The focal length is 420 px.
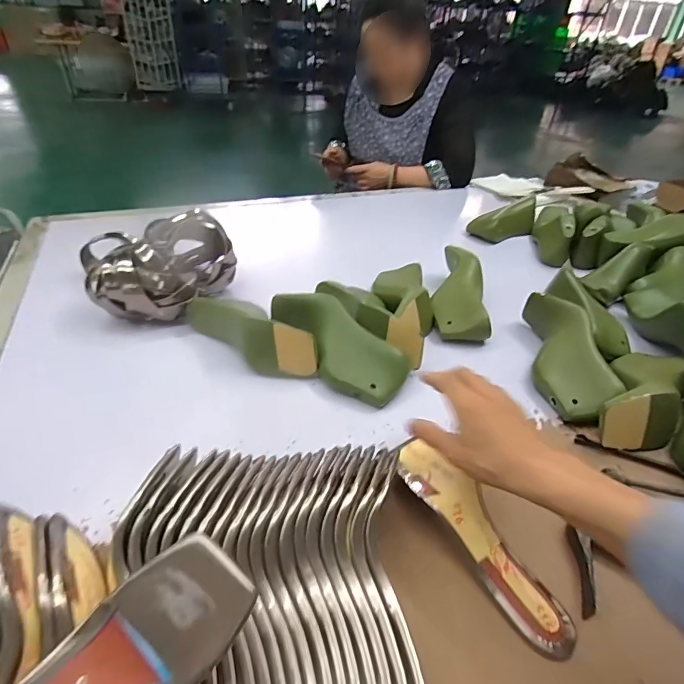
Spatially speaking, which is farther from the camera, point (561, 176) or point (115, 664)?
point (561, 176)

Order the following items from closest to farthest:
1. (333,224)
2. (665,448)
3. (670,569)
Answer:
(670,569) < (665,448) < (333,224)

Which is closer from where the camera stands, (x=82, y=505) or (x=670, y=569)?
(x=670, y=569)

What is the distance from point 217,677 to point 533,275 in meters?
0.815

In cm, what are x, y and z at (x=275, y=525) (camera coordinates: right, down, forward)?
(-5.3, 14.7, 33.1)

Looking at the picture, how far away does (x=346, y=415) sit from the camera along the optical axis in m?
0.526

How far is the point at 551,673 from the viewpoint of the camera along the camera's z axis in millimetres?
318

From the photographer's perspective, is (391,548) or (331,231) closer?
(391,548)

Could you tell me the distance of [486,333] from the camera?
637 millimetres

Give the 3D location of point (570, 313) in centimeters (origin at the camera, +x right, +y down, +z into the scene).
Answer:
(33.6, -4.2, 61.2)

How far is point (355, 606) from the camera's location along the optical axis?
1.020ft

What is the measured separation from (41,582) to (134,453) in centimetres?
20.0

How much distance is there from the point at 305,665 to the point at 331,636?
0.025 meters

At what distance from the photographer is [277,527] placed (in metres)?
0.331

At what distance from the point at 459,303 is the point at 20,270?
2.583ft

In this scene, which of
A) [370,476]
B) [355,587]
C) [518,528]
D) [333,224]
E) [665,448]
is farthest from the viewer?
[333,224]

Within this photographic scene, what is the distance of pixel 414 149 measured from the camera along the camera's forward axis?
131.4 centimetres

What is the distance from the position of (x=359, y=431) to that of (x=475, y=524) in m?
0.171

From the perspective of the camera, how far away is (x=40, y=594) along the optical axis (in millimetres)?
276

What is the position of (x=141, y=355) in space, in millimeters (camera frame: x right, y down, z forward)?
(-293, 19, 607)

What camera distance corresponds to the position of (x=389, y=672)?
279 millimetres

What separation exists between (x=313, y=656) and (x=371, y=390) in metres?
0.296

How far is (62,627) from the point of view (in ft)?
0.878
